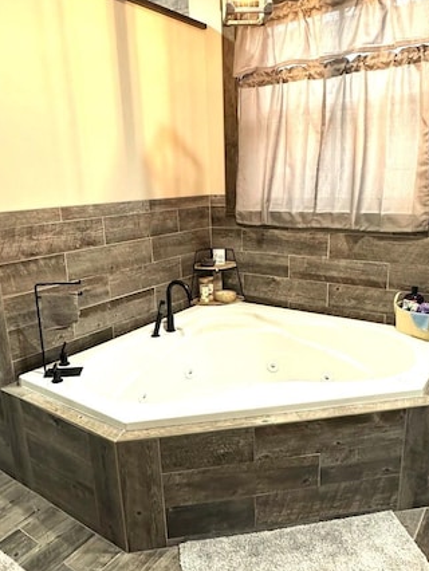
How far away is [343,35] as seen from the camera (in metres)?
2.47

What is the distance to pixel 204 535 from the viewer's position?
5.75 ft

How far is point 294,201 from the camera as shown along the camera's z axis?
2784 millimetres

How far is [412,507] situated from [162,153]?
234 centimetres

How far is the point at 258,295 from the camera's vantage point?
3094mm

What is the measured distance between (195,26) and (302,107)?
0.91m

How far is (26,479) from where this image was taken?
6.93ft

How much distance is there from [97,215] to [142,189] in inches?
14.8

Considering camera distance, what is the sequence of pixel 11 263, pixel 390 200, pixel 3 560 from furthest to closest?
pixel 390 200, pixel 11 263, pixel 3 560

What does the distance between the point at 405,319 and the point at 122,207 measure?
68.0 inches

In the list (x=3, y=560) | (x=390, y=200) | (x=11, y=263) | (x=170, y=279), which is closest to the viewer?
(x=3, y=560)

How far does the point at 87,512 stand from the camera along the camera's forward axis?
1.84 meters

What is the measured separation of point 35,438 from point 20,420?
0.13m

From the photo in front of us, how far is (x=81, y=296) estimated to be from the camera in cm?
239

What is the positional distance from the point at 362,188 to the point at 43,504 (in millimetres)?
2363

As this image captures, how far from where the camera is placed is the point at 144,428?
1.68m

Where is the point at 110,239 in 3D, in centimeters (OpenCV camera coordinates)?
(-60, -26, 251)

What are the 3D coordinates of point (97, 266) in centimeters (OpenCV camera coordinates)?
(-66, -10, 245)

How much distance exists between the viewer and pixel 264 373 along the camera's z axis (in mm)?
2722

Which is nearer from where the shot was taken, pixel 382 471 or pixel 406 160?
pixel 382 471

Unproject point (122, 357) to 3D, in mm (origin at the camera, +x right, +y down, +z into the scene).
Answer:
(-506, 400, 2382)

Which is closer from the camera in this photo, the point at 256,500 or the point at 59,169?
the point at 256,500

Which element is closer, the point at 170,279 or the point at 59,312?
the point at 59,312
